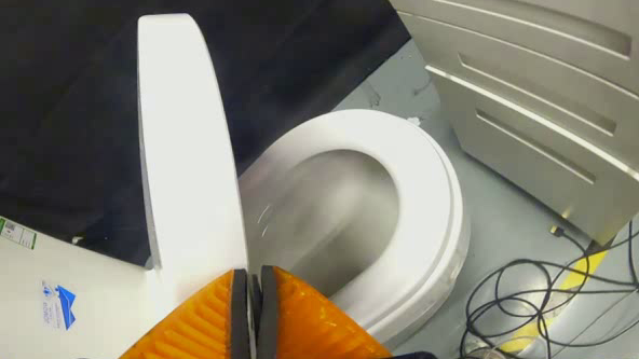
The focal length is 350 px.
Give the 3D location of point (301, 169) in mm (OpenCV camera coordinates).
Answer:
(-25, -15, 496)

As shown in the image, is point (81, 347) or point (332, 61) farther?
point (332, 61)

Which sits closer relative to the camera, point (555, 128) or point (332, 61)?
point (555, 128)

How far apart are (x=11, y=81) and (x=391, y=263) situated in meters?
0.988

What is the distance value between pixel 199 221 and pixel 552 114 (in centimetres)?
41.9

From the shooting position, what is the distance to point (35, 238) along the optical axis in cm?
42.3

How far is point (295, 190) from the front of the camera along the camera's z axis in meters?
0.513

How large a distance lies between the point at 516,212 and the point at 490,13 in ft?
1.853

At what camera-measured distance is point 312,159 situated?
49.0cm

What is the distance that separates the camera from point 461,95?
532 mm

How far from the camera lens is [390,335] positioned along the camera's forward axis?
1.093 ft

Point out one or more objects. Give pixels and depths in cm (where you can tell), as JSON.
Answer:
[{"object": "yellow strip", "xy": [576, 271]}, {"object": "white ceramic cistern", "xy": [14, 303], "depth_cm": 29.5}, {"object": "pale grey floor", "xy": [502, 229], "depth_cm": 70.3}, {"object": "open bowl", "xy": [332, 206], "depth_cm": 53.8}, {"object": "white oval toilet seat", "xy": [432, 217], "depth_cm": 33.4}, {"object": "white plastic toilet lid", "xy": [184, 140]}]

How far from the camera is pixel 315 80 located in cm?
115.3

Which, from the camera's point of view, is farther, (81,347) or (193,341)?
(81,347)

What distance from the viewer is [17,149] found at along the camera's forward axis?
766 millimetres

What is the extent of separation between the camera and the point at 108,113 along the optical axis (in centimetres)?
86.0

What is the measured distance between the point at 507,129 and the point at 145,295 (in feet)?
2.209

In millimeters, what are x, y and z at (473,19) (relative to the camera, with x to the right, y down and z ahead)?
(174, -183, 316)
